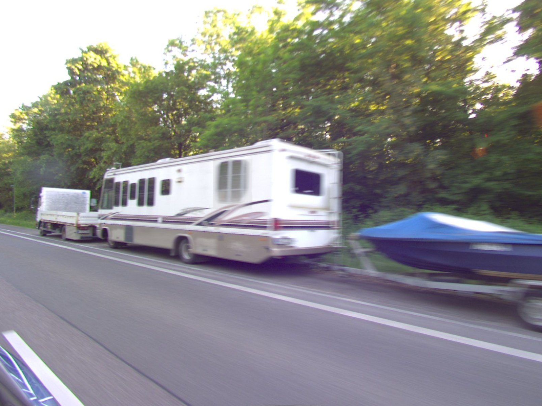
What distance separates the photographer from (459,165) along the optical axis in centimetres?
1430

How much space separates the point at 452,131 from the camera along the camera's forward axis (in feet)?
50.4

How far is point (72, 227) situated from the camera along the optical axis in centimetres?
1642

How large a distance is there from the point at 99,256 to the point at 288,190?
7.79m

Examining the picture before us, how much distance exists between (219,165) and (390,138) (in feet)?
27.1

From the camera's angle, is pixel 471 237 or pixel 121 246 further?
pixel 121 246

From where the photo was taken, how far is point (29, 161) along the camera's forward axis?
46.9m

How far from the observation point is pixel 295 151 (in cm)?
790

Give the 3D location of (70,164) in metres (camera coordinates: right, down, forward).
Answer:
(-20.39, -3.84, 35.40)

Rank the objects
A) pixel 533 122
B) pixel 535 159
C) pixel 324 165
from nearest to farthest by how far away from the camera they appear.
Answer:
pixel 324 165
pixel 535 159
pixel 533 122

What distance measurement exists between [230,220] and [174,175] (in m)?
3.02

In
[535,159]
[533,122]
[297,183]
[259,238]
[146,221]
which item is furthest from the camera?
[533,122]

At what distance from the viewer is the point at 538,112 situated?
13.4m

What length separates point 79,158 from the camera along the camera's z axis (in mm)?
34979

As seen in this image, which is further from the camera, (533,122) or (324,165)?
(533,122)

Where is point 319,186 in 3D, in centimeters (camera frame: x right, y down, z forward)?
(131, -43, 897)

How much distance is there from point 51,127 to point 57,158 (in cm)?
325

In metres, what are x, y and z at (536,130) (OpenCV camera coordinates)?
(11.61, -3.11, 14.27)

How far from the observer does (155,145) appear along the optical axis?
24730 mm

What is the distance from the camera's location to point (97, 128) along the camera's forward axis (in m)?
37.5

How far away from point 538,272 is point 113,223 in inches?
520

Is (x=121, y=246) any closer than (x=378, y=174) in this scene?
Yes

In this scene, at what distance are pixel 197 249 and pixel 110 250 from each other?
6149mm
